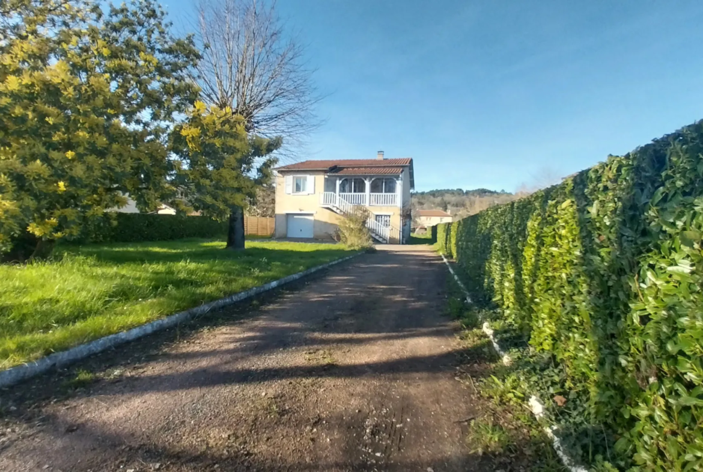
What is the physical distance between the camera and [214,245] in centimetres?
1988

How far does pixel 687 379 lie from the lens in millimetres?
1882

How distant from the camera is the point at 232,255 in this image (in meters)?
12.5

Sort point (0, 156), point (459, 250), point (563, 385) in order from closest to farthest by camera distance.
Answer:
1. point (563, 385)
2. point (0, 156)
3. point (459, 250)

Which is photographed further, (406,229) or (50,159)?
(406,229)

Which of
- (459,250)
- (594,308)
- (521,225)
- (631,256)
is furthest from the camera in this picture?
(459,250)

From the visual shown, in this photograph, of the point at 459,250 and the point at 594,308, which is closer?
the point at 594,308

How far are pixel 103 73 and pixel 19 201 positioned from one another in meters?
4.06

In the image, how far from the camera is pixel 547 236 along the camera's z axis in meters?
4.39

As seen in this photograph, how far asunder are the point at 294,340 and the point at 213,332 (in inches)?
46.0

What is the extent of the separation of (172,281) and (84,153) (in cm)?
281

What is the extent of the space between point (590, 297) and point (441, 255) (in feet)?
61.0

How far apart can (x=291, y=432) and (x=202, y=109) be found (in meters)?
8.25

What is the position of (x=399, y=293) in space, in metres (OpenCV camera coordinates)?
(1.09, 1.30, 9.03)

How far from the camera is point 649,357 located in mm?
2176

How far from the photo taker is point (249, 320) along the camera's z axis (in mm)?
6086

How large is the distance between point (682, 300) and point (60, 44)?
39.1 ft

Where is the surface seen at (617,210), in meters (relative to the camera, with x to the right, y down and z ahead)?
(1.83, -0.18, 2.73)

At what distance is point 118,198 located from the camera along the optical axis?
8.24m

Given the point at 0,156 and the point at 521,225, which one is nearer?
the point at 521,225

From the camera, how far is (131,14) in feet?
37.9

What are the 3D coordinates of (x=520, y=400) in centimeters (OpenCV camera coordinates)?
(150, 147, 353)

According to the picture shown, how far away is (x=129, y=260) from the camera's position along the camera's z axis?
9484mm
